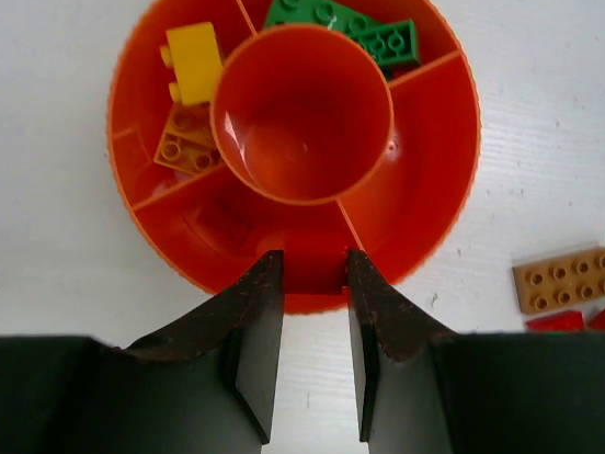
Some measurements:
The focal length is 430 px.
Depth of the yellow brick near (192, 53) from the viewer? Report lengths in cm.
17.5 centimetres, roughly.
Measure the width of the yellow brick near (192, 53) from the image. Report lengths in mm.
Probably around 19 millimetres.
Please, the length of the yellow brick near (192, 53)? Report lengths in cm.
My estimate is 3.2 centimetres.
